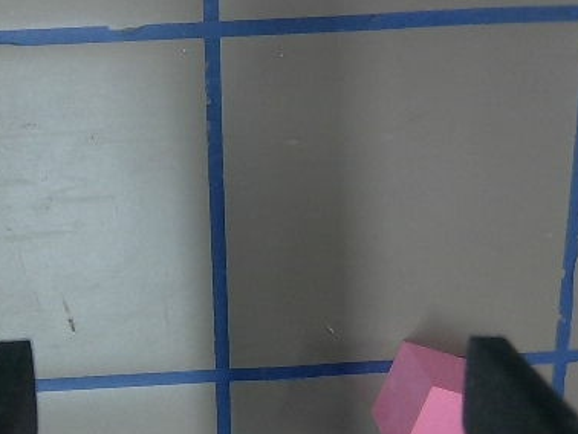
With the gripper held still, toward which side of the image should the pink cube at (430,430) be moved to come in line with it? left
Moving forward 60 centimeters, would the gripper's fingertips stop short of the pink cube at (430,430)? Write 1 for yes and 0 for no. 0
